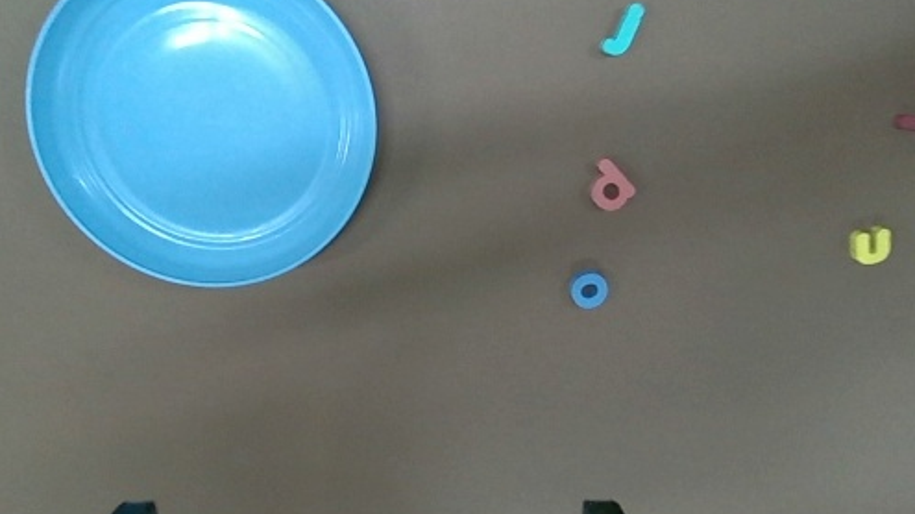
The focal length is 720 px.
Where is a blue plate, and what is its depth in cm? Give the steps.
Pixel: (200, 100)
Opposite edges: (28, 114), (374, 114)
Size in the image = 374 - 28 = 346 px
Physical size: about 19.6 cm
Depth = focal length * physical size / size in the image = 720 * 19.6 / 346 = 40.8 cm
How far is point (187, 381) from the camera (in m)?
0.485
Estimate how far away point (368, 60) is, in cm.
42.9
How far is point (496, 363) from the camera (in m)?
0.497
